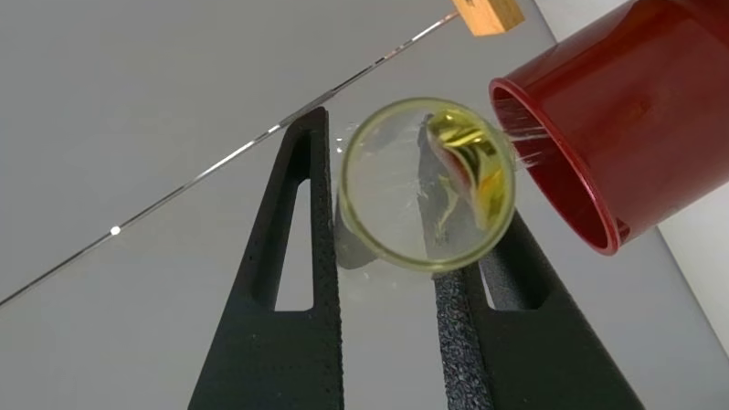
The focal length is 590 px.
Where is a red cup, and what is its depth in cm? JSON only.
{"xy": [668, 91], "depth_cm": 19.8}
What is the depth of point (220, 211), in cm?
42.9
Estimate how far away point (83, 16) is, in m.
0.399
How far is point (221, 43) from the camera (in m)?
0.407
